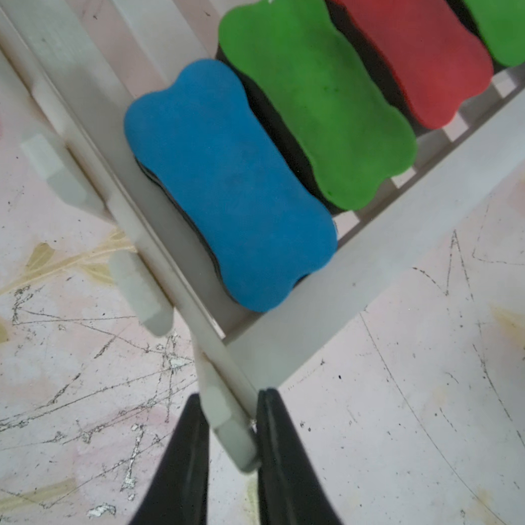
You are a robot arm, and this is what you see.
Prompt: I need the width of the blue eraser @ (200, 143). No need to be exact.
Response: 3 centimeters

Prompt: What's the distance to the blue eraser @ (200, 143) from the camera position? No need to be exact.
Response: 10 centimeters

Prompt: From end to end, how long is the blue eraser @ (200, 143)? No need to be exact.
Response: 6 centimeters

